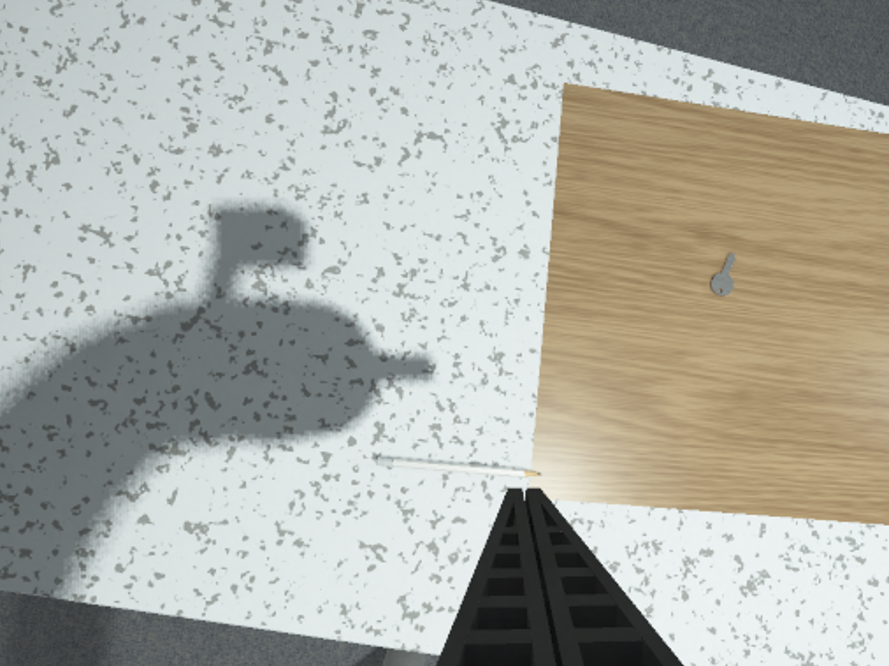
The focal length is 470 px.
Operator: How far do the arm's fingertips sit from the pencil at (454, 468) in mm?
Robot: approx 255 mm
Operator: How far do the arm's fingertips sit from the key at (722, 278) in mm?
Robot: approx 367 mm
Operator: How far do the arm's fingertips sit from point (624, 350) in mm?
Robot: approx 301 mm
